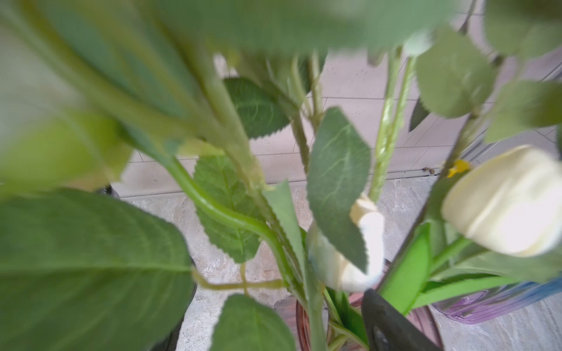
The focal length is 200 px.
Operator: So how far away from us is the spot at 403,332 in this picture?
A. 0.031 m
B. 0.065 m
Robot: B
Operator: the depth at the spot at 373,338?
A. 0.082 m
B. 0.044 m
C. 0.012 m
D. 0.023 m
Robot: A
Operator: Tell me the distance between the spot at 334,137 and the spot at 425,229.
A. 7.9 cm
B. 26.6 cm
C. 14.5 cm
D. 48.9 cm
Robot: A
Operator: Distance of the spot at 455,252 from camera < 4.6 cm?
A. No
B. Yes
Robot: A
